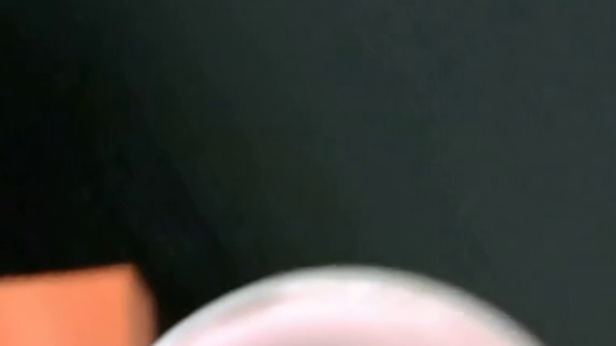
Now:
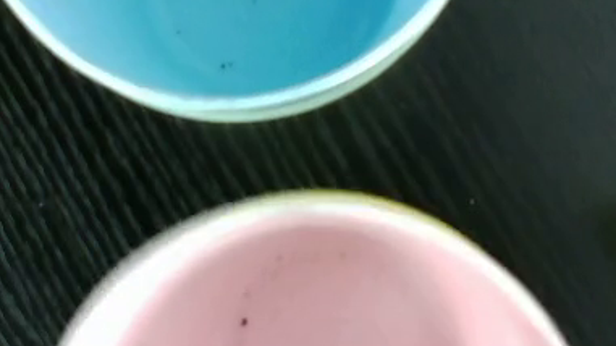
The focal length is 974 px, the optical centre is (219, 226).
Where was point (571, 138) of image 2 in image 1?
out of view
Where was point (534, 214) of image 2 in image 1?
out of view
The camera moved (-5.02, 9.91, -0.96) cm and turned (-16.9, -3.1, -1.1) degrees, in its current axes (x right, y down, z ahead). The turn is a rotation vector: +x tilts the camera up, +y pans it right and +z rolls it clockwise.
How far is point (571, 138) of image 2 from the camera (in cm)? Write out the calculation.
Match in image 1: out of view, so can't triangulate
Depth: about 22.3 cm
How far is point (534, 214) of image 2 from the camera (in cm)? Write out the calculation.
Match in image 1: out of view, so can't triangulate
Depth: about 22.4 cm
